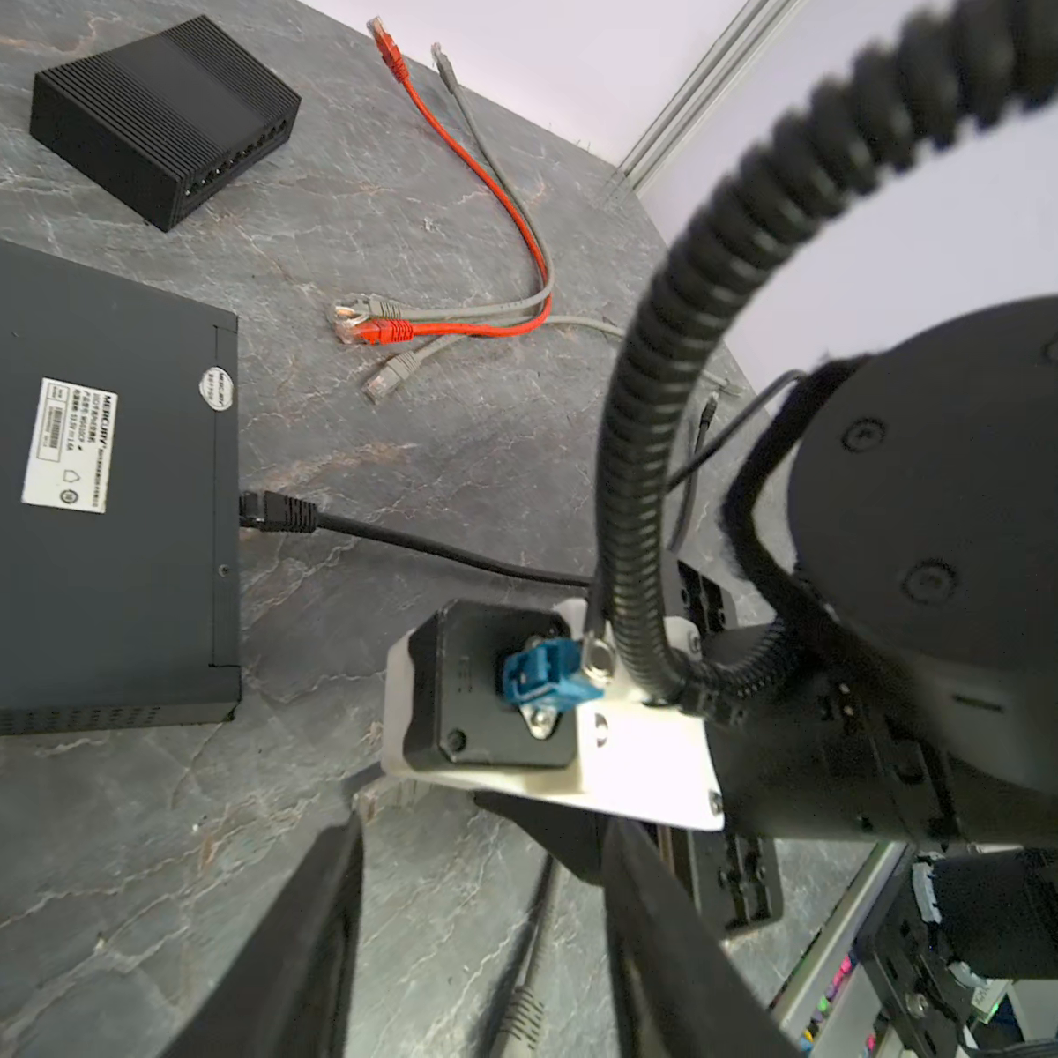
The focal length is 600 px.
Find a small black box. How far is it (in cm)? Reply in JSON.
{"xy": [30, 600], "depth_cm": 16.9}
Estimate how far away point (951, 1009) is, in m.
0.343
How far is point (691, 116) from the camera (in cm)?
76.4
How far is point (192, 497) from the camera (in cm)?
21.0
